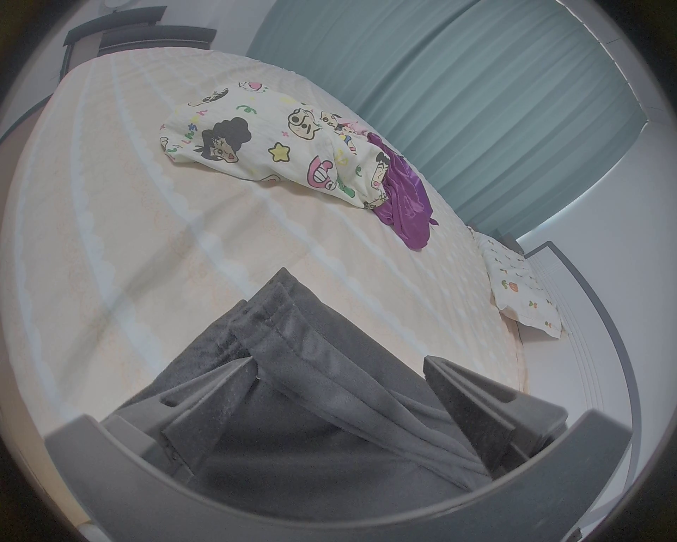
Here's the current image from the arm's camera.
Prompt: How much distance lies between pixel [354, 140] and pixel [477, 255], point to point?
A: 299 millimetres B: 803 millimetres C: 490 millimetres
Response: B: 803 millimetres

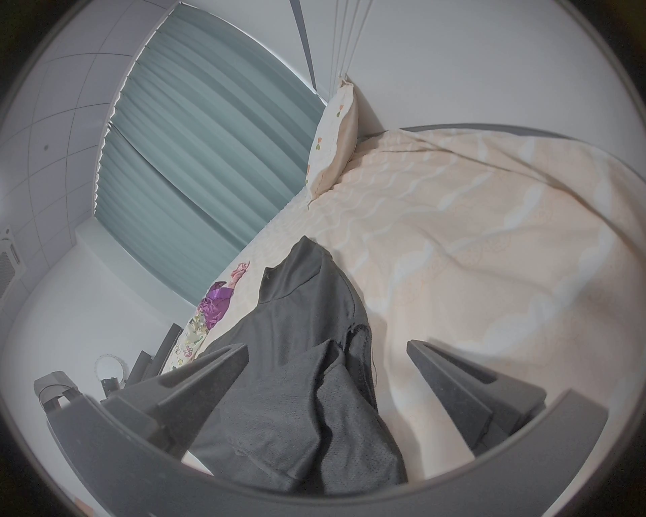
Prompt: How much distance lies between pixel [221, 205] and pixel [229, 220], point to point?
A: 178 millimetres B: 85 millimetres
Response: A: 178 millimetres

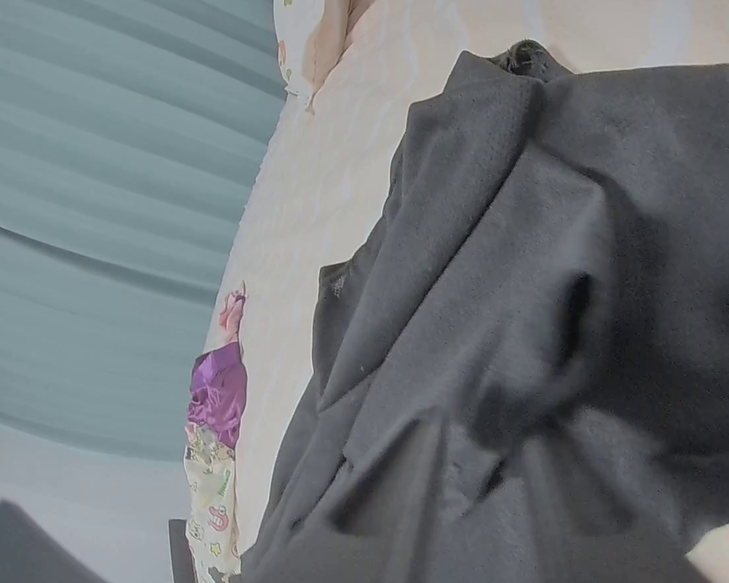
Prompt: How much distance lies between pixel [565, 19] and pixel [604, 77], point to point?
A: 25 millimetres B: 61 millimetres C: 16 millimetres D: 39 millimetres
Response: B: 61 millimetres

